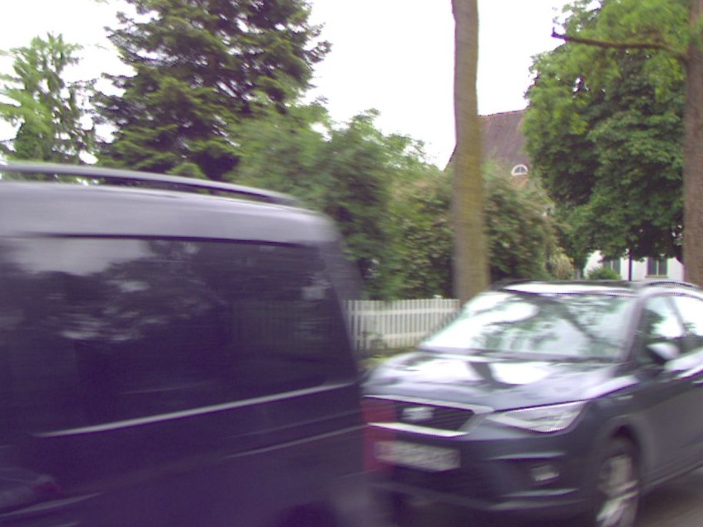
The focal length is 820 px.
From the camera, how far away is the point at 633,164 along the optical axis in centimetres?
3551

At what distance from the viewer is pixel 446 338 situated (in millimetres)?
6405

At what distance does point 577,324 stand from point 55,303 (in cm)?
637

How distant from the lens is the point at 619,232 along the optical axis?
106ft

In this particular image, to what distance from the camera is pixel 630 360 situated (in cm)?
552

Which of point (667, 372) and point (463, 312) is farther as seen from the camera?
point (463, 312)

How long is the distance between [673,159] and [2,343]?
3172cm

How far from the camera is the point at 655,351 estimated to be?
5.70 metres

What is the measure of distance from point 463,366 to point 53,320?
341 centimetres

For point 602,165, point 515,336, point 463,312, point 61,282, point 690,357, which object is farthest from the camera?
point 602,165

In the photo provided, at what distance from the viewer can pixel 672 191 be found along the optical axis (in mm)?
31969

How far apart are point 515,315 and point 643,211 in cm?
2654

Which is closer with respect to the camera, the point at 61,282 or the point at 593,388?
the point at 61,282

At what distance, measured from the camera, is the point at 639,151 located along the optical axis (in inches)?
1249

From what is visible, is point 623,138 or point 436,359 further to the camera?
point 623,138

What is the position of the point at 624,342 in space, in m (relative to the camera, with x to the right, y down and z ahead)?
(1.63, 0.47, 5.52)

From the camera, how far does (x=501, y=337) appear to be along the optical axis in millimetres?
7075

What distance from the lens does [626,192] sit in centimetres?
3277

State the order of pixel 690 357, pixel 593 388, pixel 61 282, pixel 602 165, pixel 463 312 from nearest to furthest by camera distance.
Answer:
1. pixel 61 282
2. pixel 593 388
3. pixel 690 357
4. pixel 463 312
5. pixel 602 165

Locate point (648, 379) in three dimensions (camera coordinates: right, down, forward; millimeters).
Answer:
(1737, 681, 5456)

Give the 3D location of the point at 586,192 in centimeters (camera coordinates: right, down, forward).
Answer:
(1031, -311, 4056)

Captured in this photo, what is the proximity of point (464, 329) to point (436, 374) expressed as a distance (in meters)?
1.34

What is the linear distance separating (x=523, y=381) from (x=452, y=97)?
5637 mm
